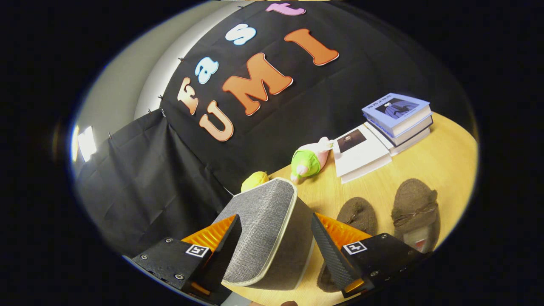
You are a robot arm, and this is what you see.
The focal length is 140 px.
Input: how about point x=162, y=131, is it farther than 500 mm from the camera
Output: yes
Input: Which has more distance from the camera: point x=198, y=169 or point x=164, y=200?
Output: point x=198, y=169
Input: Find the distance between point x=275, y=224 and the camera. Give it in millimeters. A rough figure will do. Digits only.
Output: 193
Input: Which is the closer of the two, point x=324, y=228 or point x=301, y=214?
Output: point x=324, y=228
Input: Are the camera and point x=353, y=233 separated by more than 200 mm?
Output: no
